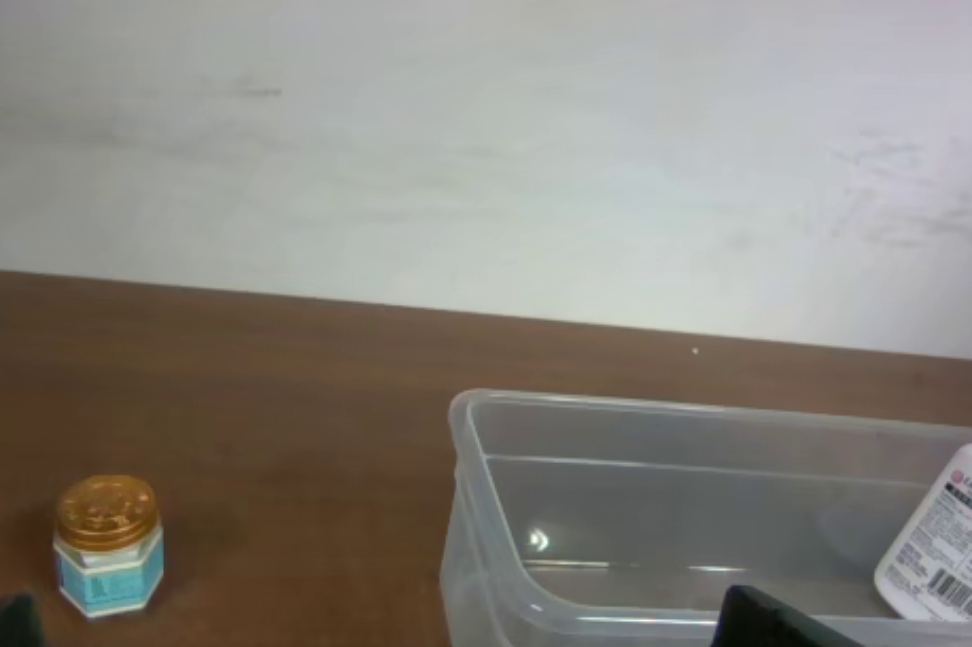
Prompt: Is the pixel column number of the jar higher than that of the image's centre column?
Response: no

Prompt: To grab the jar, should the operator jog the gripper to the left or right, as seen in the camera image?
Response: left

Prompt: Would the white bottle @ (970, 565) survive a crop that discards the left half of the image?
Response: yes

Prompt: If we cropped this photo down to only its right half, would the part of the container @ (635, 505) still be in it?
Response: yes

Prompt: From the camera's view, to sweep the white bottle @ (970, 565) away from the gripper, do you sweep to the left?
Response: no

